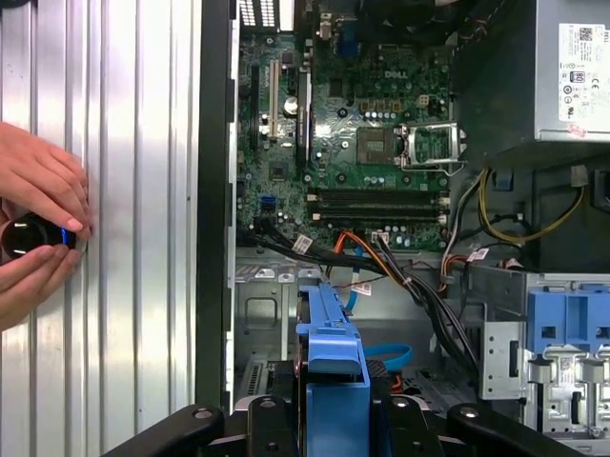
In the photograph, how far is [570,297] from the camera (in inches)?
11.27

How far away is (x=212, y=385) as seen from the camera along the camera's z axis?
0.269 metres

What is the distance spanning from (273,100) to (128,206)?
207 mm

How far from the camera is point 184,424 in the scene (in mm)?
101

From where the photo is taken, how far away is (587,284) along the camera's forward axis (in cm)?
29.3

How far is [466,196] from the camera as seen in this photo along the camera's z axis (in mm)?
429

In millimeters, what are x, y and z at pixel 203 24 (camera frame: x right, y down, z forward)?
(-71, -150, 269)

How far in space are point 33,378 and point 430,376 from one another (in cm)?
46.2

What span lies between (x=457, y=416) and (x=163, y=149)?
1.381 ft

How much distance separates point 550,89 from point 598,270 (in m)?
0.178

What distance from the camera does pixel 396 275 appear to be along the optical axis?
14.80 inches

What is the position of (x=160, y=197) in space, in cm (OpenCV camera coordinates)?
(-16.6, -4.1, 44.1)

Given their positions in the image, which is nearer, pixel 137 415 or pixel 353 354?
pixel 353 354

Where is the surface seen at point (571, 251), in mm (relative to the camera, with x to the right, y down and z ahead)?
(273, 19, 381)

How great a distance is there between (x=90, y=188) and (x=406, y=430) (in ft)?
1.475

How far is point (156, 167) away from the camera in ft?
1.446

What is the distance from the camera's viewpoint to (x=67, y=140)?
43.8cm

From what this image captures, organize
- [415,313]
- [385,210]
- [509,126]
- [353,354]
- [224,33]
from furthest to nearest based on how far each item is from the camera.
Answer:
[415,313]
[385,210]
[509,126]
[224,33]
[353,354]

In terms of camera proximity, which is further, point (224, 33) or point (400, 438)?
point (224, 33)

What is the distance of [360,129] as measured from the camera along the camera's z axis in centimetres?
42.9

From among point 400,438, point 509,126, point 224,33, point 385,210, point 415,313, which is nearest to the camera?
point 400,438

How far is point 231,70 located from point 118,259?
276mm

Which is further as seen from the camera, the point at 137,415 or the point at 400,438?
the point at 137,415
